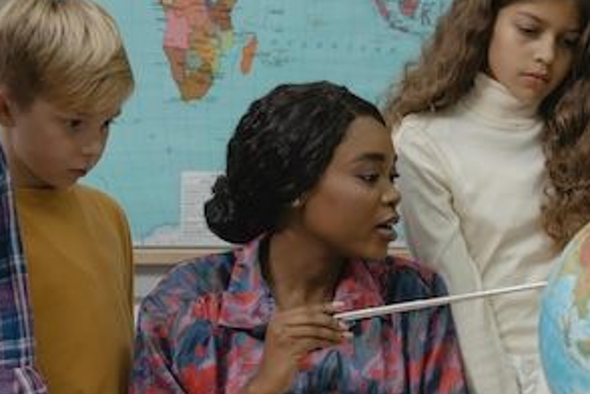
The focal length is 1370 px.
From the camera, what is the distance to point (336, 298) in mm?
1880

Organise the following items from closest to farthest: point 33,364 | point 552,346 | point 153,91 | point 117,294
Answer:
1. point 552,346
2. point 33,364
3. point 117,294
4. point 153,91

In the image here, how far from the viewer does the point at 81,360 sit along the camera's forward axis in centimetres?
192

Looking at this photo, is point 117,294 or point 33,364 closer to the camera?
point 33,364

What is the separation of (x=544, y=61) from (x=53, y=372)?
2.91 feet

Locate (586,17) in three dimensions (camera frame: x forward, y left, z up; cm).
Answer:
(220, -47, 29)

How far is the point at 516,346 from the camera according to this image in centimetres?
205

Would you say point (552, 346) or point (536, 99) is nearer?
point (552, 346)

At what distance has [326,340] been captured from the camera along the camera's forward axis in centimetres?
168

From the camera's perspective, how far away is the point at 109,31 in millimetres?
2032

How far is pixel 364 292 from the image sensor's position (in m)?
1.88

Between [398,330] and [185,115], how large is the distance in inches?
46.5

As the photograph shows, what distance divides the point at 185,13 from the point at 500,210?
3.45ft

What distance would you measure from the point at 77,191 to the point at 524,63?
724mm

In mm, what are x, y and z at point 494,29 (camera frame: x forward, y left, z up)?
(2228, -326, 274)

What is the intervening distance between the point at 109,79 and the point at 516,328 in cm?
71

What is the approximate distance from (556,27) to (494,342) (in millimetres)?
535

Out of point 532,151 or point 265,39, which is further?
point 265,39

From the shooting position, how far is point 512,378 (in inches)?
77.9

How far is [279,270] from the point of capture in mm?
1924

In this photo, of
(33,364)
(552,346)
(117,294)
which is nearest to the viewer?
(552,346)

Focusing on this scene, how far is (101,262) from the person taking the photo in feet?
6.64

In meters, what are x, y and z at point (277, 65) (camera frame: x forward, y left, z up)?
(2.96, 0.04, 0.28)
